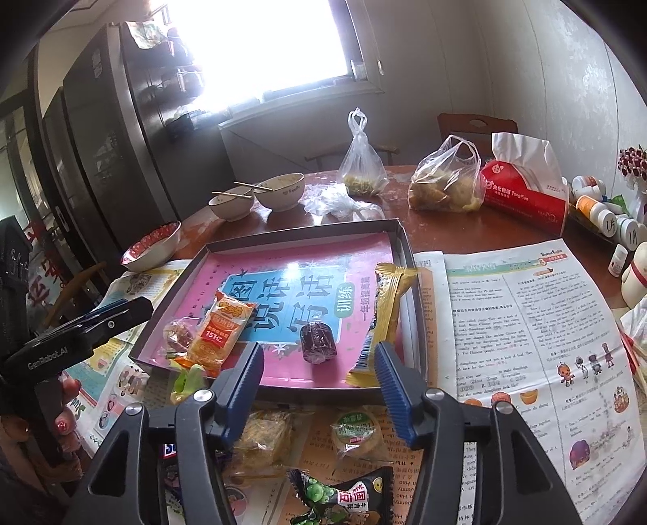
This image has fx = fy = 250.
Where, left or right, would the orange rice-cracker pack at pixel x=218, y=332 be in a top-bottom flipped copy of the picture?
left
If I want a cropped picture showing the orange rice-cracker pack at pixel x=218, y=332 without the long yellow pack at pixel x=394, y=279, should I cut from the left or right side?
right
